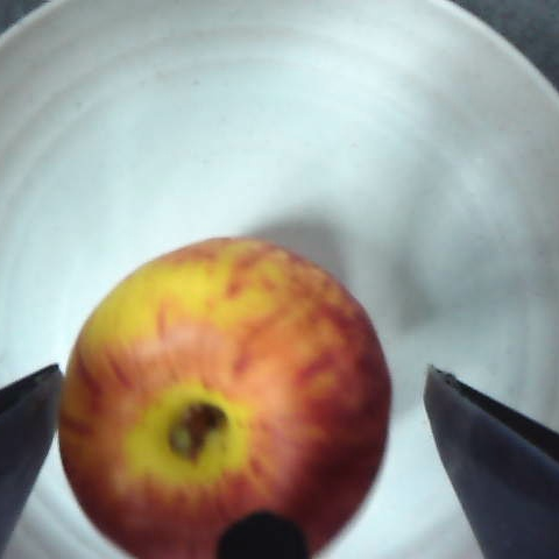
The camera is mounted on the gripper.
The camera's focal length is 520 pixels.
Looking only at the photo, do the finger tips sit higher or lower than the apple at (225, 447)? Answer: Higher
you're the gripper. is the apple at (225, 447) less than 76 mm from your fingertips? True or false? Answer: True
